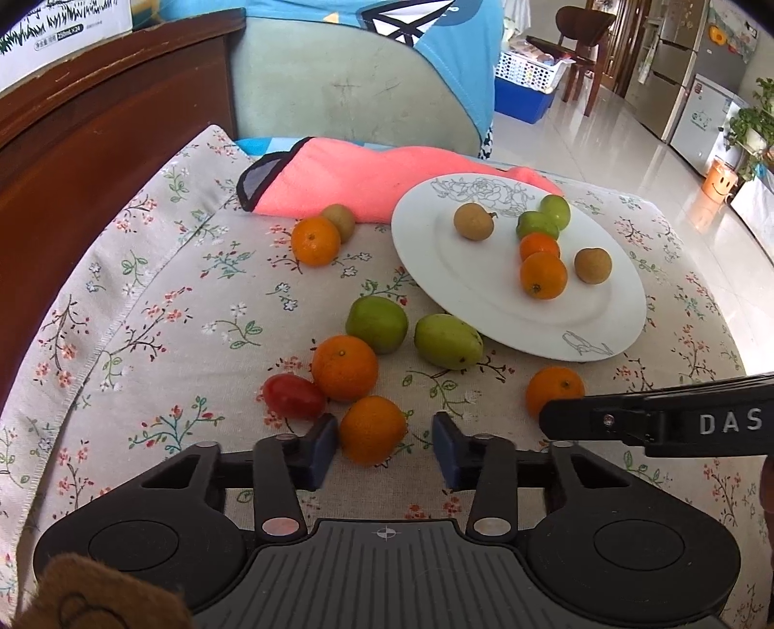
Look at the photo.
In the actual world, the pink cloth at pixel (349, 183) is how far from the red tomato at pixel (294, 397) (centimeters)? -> It comes to 18.3 cm.
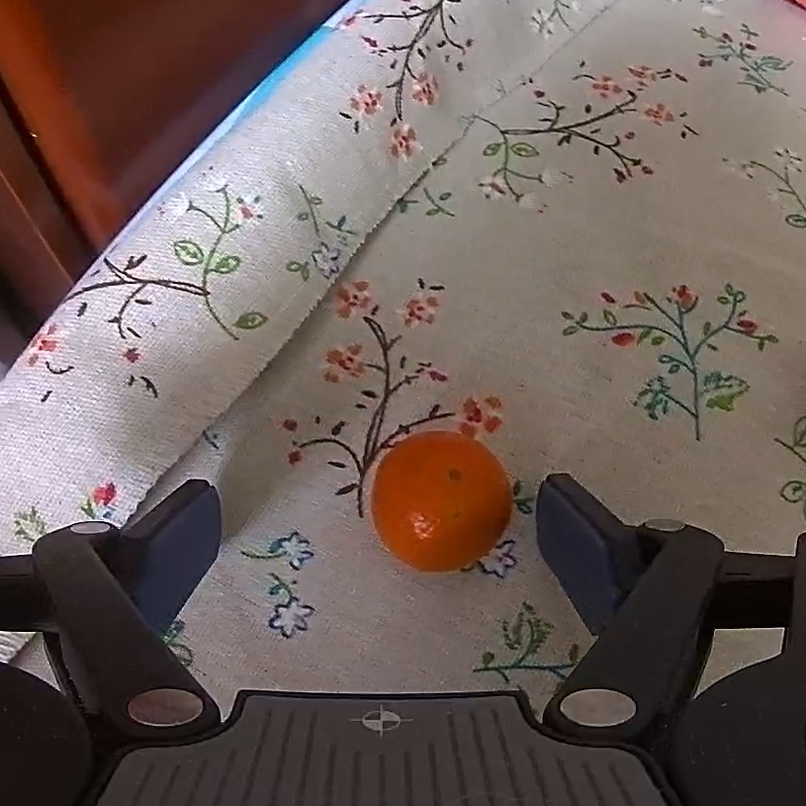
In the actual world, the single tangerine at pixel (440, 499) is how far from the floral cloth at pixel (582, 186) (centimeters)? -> It comes to 11.1 cm.
